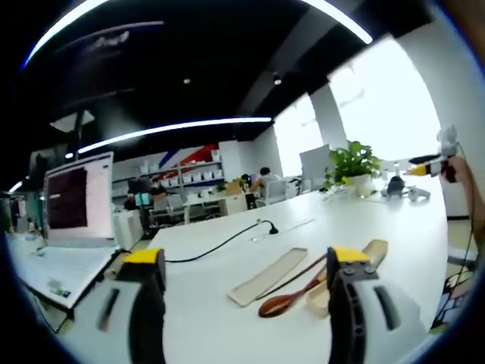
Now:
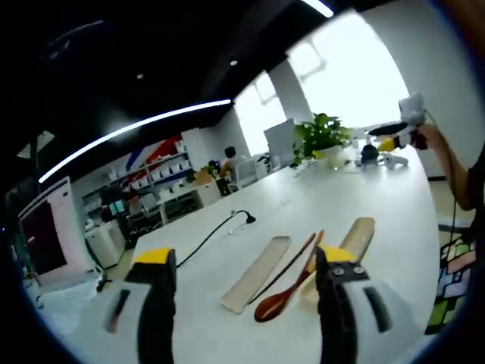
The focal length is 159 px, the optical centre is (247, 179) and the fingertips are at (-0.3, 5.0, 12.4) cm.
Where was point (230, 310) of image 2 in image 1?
[236, 303]
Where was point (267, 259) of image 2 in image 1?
[281, 265]
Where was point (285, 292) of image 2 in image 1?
[293, 294]
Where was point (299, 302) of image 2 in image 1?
[305, 304]
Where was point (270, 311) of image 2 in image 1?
[274, 309]
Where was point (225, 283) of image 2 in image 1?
[237, 279]
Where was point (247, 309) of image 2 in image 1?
[254, 304]
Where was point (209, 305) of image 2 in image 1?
[216, 296]
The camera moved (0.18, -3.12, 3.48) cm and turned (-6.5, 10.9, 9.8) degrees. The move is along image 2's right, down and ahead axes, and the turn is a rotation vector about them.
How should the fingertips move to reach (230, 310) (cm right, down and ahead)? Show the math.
Match in image 1: (236, 303)
Lens distortion: too large to triangulate
Depth by eye ≈ 21.0 cm
Right of the camera ≈ -2.9 cm
Down from the camera ≈ 23.3 cm
From the fingertips = (right, down, depth) − fingertips = (-2.9, 23.3, 21.0) − (-0.3, 5.0, 12.4) = (-2.6, 18.3, 8.6) cm
Is that point where the fingertips would close? no
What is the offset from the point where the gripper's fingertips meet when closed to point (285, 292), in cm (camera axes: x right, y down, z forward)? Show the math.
Match in image 1: (293, 294)
Lens distortion: too large to triangulate
Depth by eye ≈ 21.4 cm
Right of the camera ≈ 6.6 cm
Down from the camera ≈ 19.1 cm
From the fingertips = (right, down, depth) − fingertips = (6.6, 19.1, 21.4) − (-0.3, 5.0, 12.4) = (6.9, 14.1, 9.0) cm
Is that point where the fingertips would close? no
